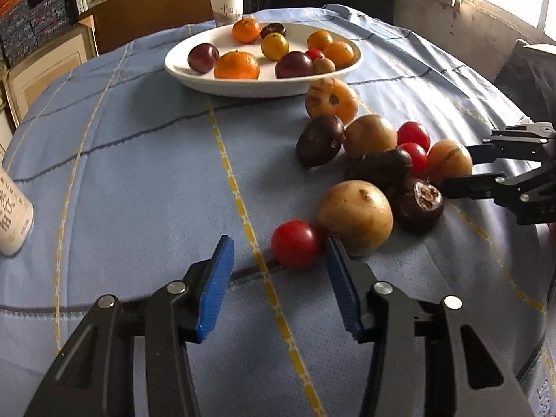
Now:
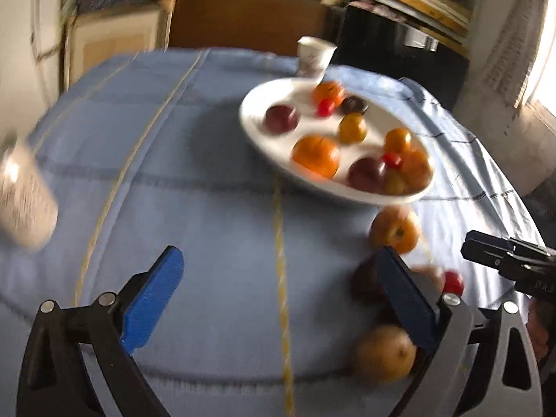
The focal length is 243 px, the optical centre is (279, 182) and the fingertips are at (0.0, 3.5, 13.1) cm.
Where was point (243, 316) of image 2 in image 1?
[200, 216]
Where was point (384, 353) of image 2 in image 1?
[345, 198]
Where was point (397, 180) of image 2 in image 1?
[326, 66]
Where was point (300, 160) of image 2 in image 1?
[222, 75]
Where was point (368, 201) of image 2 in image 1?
[299, 88]
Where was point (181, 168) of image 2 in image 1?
[126, 128]
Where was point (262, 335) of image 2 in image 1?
[223, 228]
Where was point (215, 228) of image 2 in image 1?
[160, 156]
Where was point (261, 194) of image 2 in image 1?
[196, 116]
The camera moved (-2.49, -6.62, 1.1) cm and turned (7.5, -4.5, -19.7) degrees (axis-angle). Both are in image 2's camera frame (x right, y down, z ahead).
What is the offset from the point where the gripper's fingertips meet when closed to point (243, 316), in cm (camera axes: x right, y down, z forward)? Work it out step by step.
In image 1: (200, 216)
Lens distortion: too large to triangulate
Estimated depth ≈ 14.7 cm
Right of the camera ≈ -2.4 cm
Down from the camera ≈ 9.1 cm
Offset = (right, down, depth) - fingertips = (-2.4, 9.1, 14.7) - (0.0, 3.5, 13.1) = (-2.4, 5.6, 1.6) cm
Between the fingers? no
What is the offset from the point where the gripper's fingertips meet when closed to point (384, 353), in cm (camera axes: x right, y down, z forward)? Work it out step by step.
In image 1: (345, 198)
Lens distortion: too large to triangulate
Estimated depth ≈ 11.1 cm
Right of the camera ≈ 6.4 cm
Down from the camera ≈ 10.5 cm
Offset = (right, down, depth) - fingertips = (6.4, 10.5, 11.1) - (0.0, 3.5, 13.1) = (6.4, 7.0, -2.0) cm
Between the fingers? no
